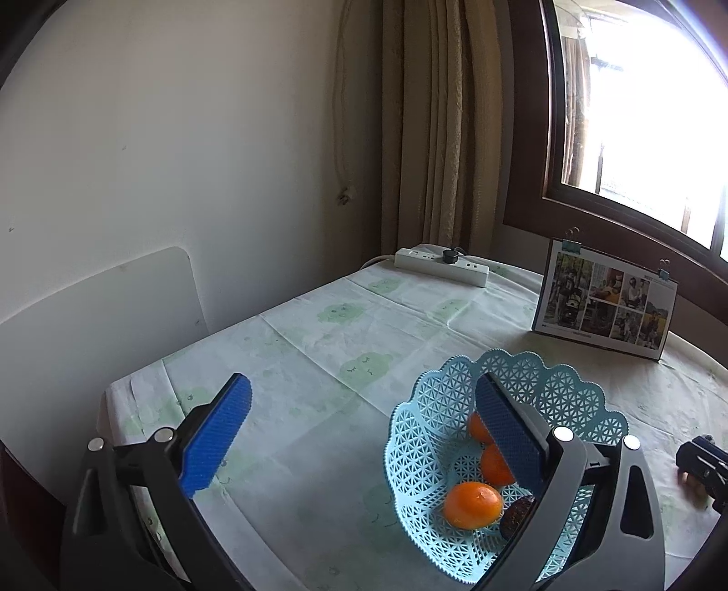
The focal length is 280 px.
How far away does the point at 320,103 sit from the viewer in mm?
618

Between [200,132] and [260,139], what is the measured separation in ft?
0.492

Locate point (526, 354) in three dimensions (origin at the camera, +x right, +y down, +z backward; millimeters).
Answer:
(160, 55, -233)

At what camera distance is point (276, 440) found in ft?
0.691

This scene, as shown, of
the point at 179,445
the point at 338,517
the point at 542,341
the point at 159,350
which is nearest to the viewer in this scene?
the point at 179,445

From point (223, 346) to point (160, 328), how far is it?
1.127 ft

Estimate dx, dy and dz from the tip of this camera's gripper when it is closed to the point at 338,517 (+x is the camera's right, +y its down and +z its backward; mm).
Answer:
(-16, 122, -23)

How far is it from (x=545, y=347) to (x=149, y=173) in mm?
763

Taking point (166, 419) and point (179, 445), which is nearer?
point (179, 445)

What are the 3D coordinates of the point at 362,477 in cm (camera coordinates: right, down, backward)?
(0.1, 14.0, -18.6)

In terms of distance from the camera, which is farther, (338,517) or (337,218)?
(337,218)

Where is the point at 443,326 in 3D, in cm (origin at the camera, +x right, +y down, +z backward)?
(11.4, 3.9, -37.6)

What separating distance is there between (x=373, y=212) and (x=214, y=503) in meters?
0.886

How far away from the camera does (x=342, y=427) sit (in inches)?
9.01

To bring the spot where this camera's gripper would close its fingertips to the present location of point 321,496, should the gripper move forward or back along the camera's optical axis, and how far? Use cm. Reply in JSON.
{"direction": "forward", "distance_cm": 3.8}

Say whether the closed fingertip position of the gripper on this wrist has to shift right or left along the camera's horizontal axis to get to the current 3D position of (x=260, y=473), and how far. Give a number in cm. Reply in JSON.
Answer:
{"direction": "left", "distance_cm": 8.0}

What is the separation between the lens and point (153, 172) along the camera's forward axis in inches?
16.00

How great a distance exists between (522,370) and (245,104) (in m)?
0.711

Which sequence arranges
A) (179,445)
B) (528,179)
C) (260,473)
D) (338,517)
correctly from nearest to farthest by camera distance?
(179,445) < (338,517) < (260,473) < (528,179)

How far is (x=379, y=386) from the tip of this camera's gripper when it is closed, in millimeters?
158

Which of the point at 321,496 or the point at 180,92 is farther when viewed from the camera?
the point at 180,92

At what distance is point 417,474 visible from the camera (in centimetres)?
17.0

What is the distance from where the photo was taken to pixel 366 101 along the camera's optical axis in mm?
700

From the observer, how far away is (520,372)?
9.18 inches

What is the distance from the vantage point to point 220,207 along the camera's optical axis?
0.553 metres

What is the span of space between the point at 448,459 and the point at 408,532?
103 mm

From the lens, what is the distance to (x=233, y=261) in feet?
2.046
